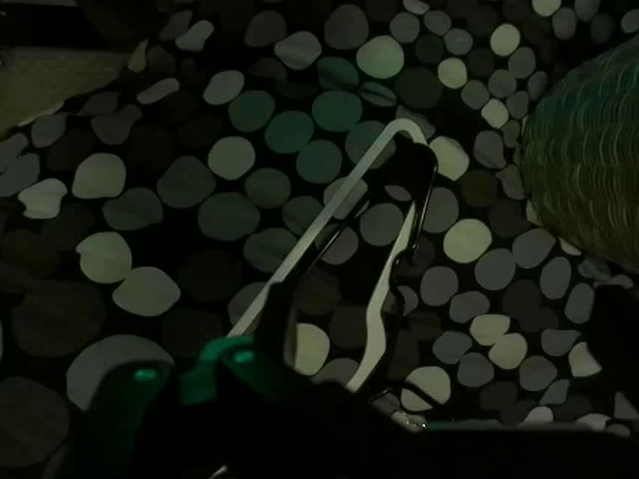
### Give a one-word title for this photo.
Dimness

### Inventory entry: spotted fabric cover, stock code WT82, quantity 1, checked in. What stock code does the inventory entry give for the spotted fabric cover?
The stock code given is WT82.

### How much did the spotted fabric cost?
Can't tell from the photo.

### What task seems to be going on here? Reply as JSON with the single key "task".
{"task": "picking up or handling a thin looped object that looks like a hanger"}

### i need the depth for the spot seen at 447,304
From the lens, the spot seen at 447,304 is about 54.4 centimeters away.

